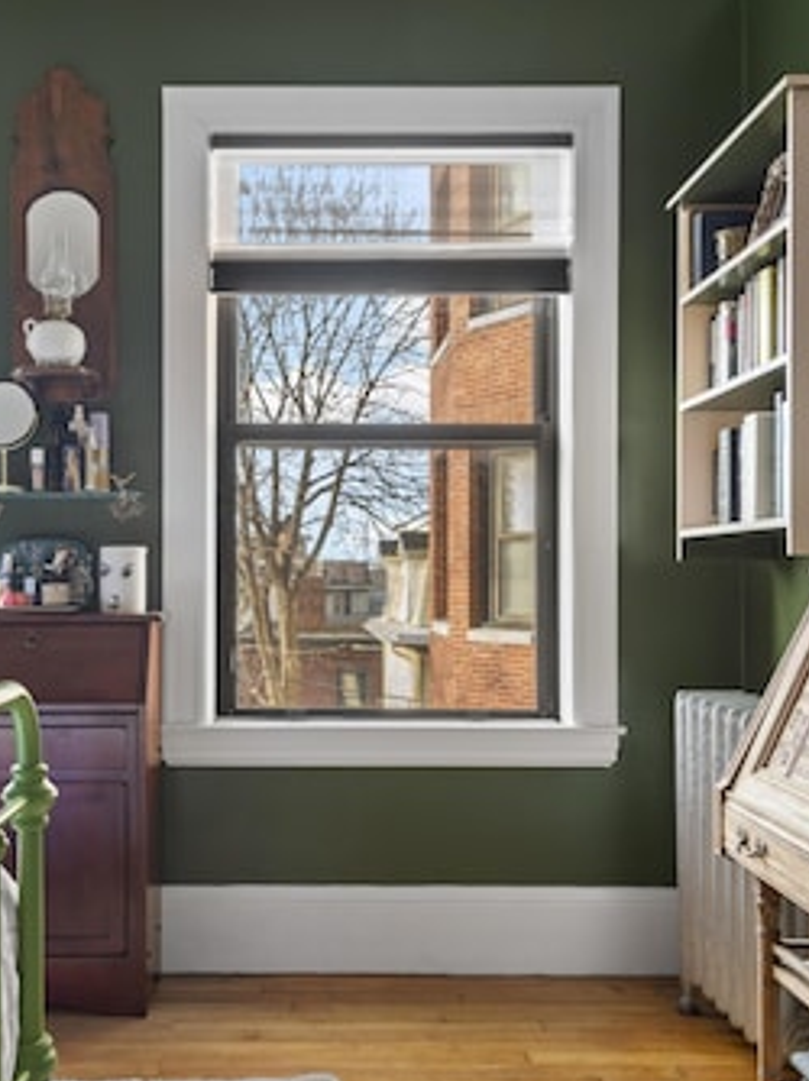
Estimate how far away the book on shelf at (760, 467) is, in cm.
283.8
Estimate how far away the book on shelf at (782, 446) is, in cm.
272.7
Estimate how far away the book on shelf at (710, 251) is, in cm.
323.0
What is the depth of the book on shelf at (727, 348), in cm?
308.8
